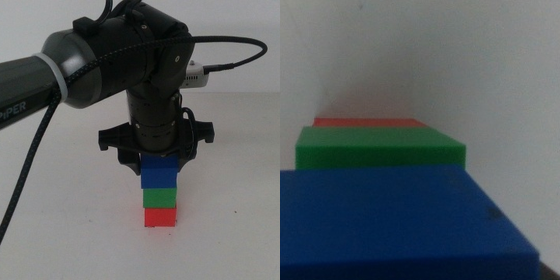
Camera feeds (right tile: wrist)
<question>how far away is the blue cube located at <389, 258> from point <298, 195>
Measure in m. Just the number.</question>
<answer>0.043</answer>
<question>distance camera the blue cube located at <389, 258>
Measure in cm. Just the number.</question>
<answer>9.4</answer>
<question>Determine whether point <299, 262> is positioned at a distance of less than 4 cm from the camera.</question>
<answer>No</answer>
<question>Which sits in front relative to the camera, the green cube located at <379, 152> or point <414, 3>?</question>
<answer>green cube located at <379, 152></answer>
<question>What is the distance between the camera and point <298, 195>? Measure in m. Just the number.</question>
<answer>0.127</answer>
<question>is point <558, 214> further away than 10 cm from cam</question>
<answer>Yes</answer>
